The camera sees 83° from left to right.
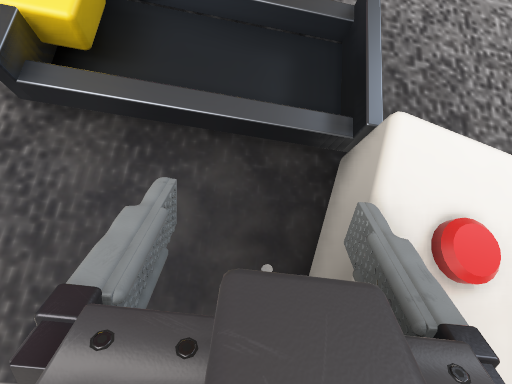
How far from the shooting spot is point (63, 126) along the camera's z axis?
0.801ft

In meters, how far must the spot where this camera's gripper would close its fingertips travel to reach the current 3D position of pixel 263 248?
0.090

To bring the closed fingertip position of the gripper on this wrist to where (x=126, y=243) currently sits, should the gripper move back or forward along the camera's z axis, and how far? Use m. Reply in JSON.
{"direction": "back", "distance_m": 0.057}

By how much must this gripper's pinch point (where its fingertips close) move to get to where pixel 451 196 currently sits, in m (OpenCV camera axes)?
(0.113, -0.008, 0.017)

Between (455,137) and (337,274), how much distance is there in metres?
0.116

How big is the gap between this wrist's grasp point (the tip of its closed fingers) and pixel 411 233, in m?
0.084

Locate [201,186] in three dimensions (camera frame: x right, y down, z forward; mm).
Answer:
(-46, -5, 247)

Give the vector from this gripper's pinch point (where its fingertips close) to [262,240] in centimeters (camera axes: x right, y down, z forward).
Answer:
(0.1, 2.9, 8.4)

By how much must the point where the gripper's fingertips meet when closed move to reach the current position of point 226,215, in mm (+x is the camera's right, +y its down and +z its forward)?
(-29, 9, 86)

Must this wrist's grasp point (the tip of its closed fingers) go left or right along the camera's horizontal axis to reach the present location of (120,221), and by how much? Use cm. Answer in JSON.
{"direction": "left", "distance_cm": 5.7}

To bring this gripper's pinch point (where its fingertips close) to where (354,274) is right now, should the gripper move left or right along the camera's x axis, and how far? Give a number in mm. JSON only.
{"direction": "right", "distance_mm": 42}

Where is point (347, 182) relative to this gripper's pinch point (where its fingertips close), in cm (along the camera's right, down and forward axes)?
(6.6, -1.8, 6.6)

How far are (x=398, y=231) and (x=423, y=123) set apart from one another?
7.5cm

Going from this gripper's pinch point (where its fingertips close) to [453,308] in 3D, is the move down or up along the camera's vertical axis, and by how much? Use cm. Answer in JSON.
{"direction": "down", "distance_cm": 2.7}

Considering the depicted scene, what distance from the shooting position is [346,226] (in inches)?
7.65

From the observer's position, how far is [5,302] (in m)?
0.205

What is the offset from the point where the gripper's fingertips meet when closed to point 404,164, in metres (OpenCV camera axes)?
(0.085, -0.028, 0.019)

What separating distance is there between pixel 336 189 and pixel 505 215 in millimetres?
109

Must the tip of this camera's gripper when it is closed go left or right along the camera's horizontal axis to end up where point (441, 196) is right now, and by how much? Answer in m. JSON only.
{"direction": "right", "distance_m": 0.106}

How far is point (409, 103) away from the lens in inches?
11.92
